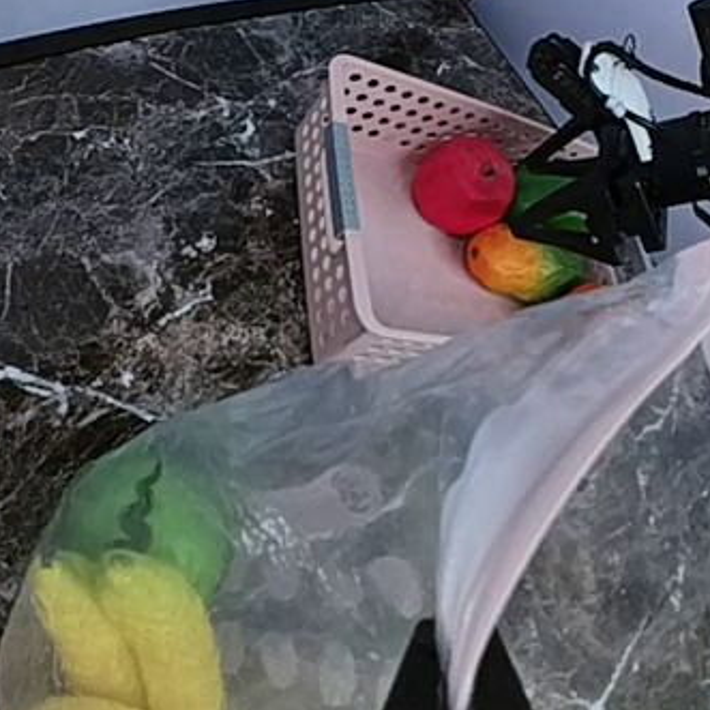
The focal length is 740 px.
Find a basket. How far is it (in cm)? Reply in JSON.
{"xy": [393, 292], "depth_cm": 52.3}
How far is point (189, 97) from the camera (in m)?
0.501
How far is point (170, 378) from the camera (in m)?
0.396
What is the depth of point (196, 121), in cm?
49.4
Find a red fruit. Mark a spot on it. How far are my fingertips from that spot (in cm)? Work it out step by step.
Where the fingertips would meet: at (456, 644), depth ≈ 9.2 cm
Red fruit: at (464, 181), depth ≈ 54.8 cm
Ahead = object depth - fingertip depth = 54.8 - 9.2 = 45.6 cm
Right of the fingertips ≈ 1.7 cm
Down from the fingertips ≈ -10.9 cm
Total distance = √(ahead² + right² + down²) = √(45.6² + 1.7² + (-10.9)²) = 46.9 cm
